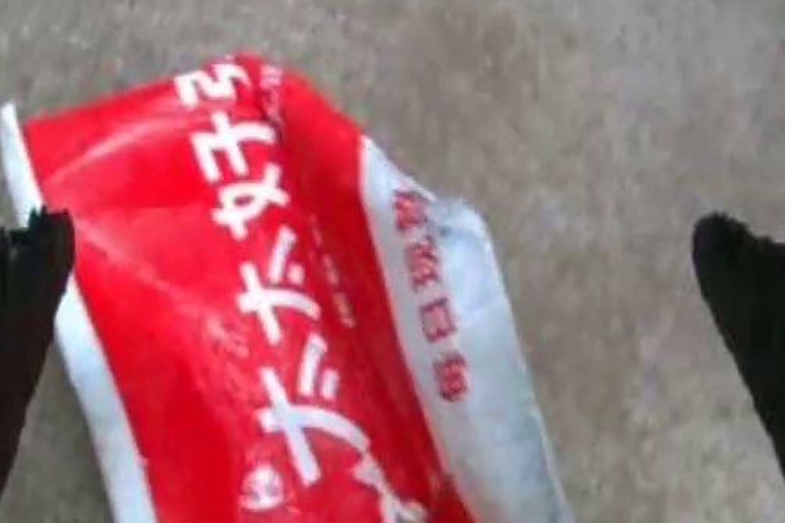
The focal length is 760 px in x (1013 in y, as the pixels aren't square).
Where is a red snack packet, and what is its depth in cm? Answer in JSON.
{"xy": [290, 339], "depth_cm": 17.2}
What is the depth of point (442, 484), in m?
0.15
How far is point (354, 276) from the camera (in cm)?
15.9
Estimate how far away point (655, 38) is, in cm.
27.5
